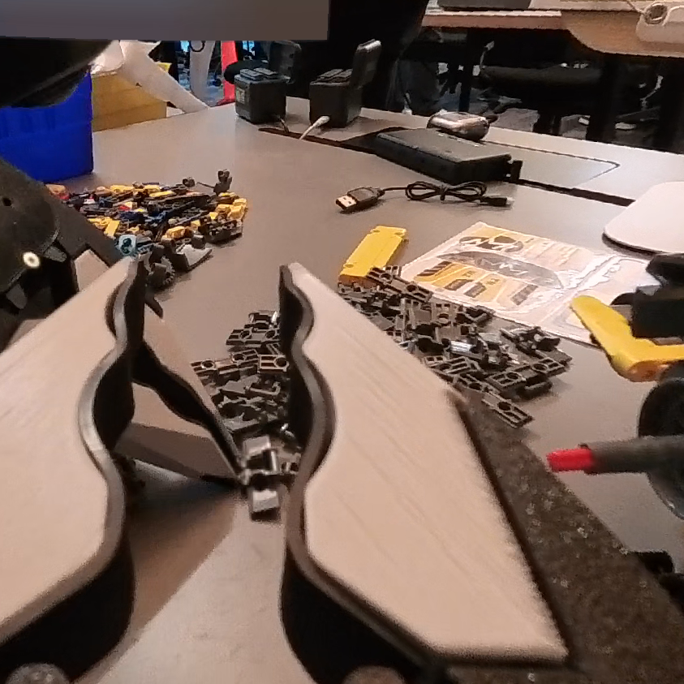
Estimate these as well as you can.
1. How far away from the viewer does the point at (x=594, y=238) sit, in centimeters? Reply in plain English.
The depth of the point at (x=594, y=238) is 49.6 cm.
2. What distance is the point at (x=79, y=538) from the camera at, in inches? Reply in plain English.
The point at (x=79, y=538) lies at roughly 2.7 in from the camera.
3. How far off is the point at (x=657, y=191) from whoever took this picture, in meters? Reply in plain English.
In this image, the depth of the point at (x=657, y=191) is roughly 0.576 m.
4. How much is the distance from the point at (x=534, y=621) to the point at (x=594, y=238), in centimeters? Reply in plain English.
A straight line from the point at (x=534, y=621) to the point at (x=594, y=238) would be 46.1 cm long.
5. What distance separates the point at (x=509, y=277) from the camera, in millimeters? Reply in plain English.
In camera coordinates, the point at (x=509, y=277) has a depth of 434 mm.
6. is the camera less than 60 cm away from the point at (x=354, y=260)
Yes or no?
yes
